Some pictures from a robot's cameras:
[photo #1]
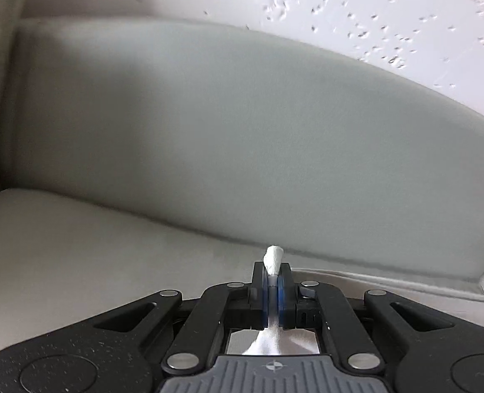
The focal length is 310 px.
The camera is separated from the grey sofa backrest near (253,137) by 423 mm.
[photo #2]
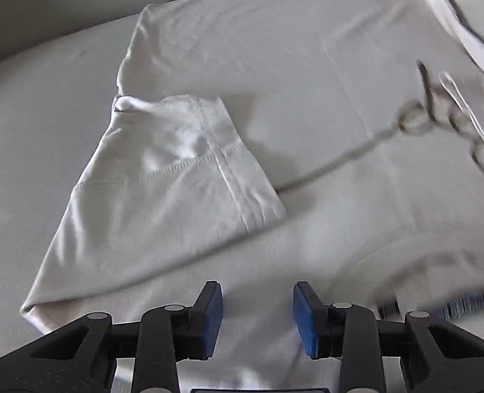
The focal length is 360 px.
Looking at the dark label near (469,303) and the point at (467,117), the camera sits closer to the dark label near (469,303).
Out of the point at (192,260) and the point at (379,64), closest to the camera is the point at (192,260).
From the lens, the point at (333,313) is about 104 mm away.
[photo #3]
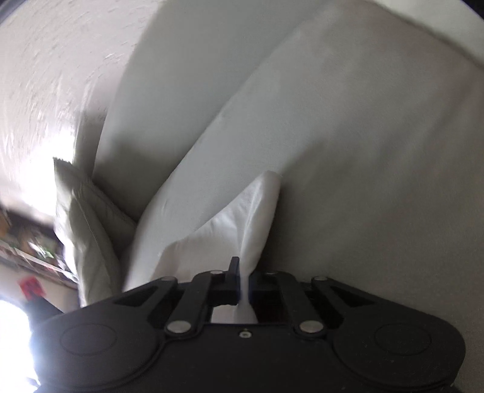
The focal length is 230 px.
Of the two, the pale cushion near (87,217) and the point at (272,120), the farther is the pale cushion near (87,217).
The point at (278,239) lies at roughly 154 mm from the camera.
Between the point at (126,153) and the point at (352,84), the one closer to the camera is the point at (352,84).
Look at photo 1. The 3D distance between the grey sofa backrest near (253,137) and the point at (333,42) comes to 192 mm.
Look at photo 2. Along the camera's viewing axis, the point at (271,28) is 363 mm out.
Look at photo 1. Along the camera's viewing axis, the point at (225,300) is 96 mm out.
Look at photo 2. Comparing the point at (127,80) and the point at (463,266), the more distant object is the point at (127,80).
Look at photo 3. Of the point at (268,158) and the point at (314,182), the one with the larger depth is the point at (268,158).
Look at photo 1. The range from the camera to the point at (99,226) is 369 mm.
